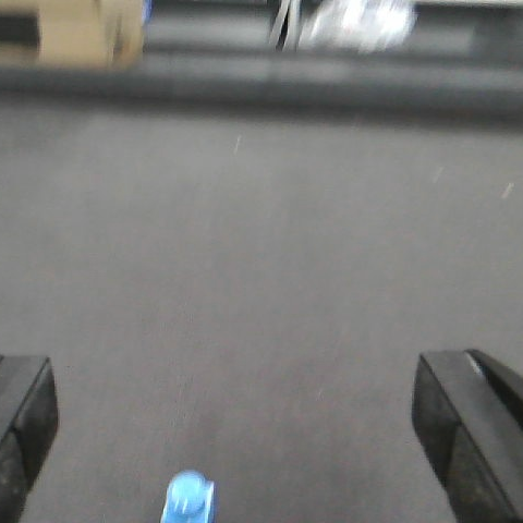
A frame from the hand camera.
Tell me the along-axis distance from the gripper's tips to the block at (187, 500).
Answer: 18.2 centimeters
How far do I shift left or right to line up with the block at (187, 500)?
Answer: left 2.6 centimeters
